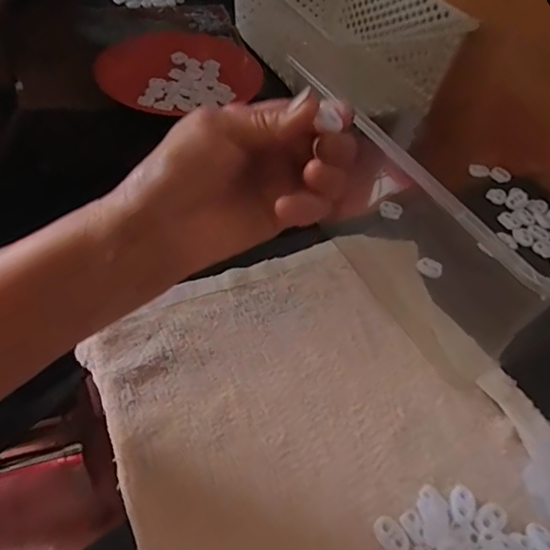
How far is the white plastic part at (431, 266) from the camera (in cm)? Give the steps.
Edges: (416, 267), (442, 267)
Physical span ≈ 2.3 cm
Span in pixels = 442 − 416 = 26 px
Focal length ≈ 510 px
Depth = focal length × physical span ÷ span in pixels = 510 × 2.3 ÷ 26 = 45.1 cm
